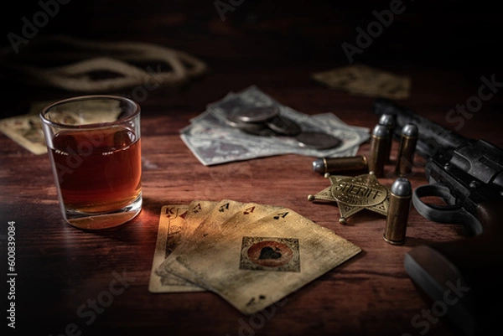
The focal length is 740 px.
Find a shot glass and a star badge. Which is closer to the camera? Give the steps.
Shot glass: at (95, 159), depth ≈ 42.4 cm
Star badge: at (355, 194), depth ≈ 47.1 cm
Compare the depths: 42.4 < 47.1
Closer: shot glass
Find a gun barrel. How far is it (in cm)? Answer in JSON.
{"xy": [424, 126], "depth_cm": 53.2}
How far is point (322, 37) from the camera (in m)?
0.765
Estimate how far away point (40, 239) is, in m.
0.434
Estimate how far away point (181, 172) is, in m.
0.514
